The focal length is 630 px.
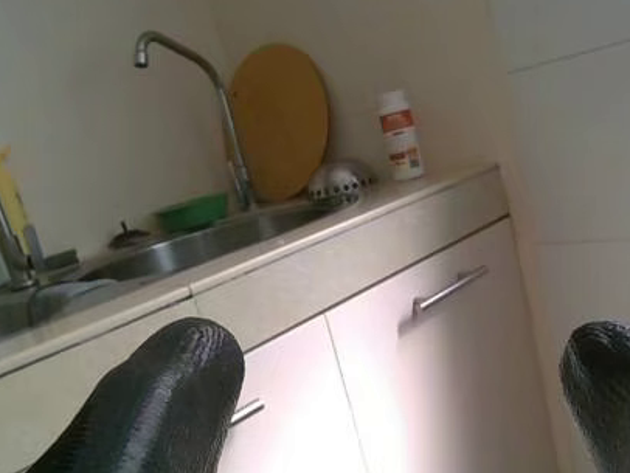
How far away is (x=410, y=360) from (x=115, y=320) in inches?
14.94

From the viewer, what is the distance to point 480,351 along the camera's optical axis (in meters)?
0.854

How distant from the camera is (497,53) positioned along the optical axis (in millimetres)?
854

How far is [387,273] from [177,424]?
2.216 feet

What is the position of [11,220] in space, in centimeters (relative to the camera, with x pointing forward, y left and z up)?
(97.5, 45.1, 2.2)

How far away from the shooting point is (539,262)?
892mm

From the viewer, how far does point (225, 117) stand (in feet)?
3.894

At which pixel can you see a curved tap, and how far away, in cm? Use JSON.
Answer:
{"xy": [231, 127], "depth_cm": 118.7}

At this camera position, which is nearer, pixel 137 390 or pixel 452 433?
pixel 137 390

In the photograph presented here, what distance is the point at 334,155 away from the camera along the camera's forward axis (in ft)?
3.720

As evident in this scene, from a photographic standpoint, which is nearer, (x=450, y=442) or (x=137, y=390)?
(x=137, y=390)

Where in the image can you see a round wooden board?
[278, 121]

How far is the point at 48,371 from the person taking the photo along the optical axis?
490mm

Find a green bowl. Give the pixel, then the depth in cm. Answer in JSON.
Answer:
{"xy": [190, 211], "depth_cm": 109.4}

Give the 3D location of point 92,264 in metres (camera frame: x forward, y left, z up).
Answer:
(0.998, 0.343, -0.044)

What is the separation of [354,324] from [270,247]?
13.4 cm

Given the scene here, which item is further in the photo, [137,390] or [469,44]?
[469,44]

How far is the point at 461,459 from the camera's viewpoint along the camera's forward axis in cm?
82.4

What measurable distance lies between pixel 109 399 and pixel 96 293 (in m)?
0.670

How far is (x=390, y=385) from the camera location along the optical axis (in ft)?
2.436
